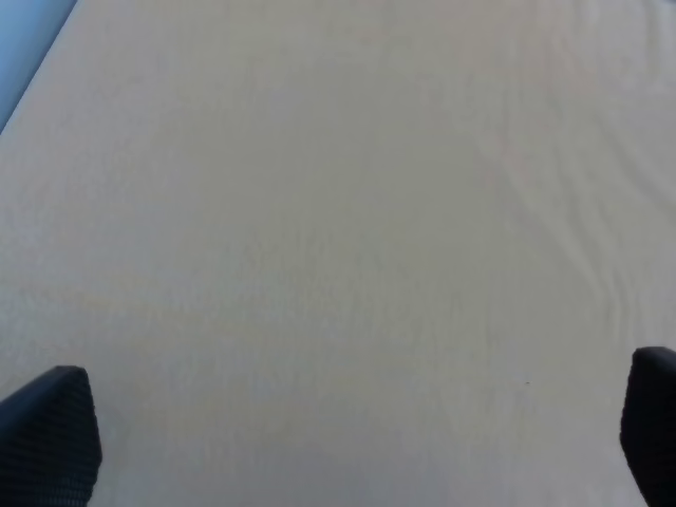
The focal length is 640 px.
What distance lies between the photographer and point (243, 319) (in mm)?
389

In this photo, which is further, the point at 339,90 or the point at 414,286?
the point at 339,90

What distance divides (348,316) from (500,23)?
31.9 cm

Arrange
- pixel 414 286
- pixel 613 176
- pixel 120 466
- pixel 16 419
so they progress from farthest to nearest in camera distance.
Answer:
pixel 613 176
pixel 414 286
pixel 120 466
pixel 16 419

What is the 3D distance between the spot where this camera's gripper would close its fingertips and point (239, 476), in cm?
24.5

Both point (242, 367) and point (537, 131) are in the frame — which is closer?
point (242, 367)

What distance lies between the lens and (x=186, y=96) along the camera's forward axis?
1.575 ft

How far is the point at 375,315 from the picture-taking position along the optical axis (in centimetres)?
39.9

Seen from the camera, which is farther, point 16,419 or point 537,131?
point 537,131

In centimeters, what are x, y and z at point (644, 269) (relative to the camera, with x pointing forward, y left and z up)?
(43.4, -20.3, -1.0)

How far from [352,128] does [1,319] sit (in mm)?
265

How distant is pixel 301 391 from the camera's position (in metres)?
0.369

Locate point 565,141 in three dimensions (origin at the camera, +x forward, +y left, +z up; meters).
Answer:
(0.493, -0.170, 0.087)

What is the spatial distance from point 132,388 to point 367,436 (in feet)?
0.437

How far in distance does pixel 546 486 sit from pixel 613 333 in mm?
111

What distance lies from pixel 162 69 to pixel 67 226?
152mm

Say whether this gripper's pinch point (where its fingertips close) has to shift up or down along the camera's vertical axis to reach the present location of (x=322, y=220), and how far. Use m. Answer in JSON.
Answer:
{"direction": "up", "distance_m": 0.051}

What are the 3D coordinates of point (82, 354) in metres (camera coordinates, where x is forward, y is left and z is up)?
(0.369, 0.147, -0.057)

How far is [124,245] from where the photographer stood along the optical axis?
16.08 inches

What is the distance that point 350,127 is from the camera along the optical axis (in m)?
0.481

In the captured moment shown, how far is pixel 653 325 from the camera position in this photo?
0.412 m

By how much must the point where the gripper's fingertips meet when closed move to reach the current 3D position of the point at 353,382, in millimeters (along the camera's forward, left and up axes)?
(254, -3, -47)

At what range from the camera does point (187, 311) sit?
389mm

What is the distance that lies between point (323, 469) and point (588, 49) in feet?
1.375

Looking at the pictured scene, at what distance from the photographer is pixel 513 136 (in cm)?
49.1

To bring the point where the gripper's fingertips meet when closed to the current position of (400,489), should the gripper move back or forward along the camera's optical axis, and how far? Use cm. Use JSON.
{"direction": "forward", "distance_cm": 22.5}

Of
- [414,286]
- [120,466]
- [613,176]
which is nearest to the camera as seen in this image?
[120,466]
